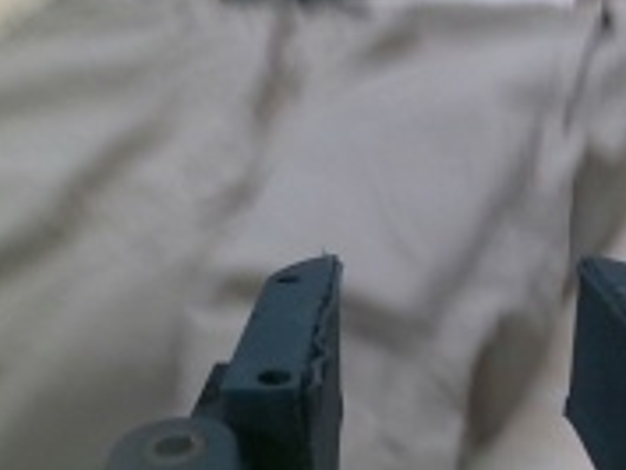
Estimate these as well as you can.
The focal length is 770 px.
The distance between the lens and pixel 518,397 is twenty-five centimetres.
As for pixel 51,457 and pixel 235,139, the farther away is pixel 235,139.
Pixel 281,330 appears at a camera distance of nine centimetres.
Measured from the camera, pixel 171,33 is forty-nine centimetres away.
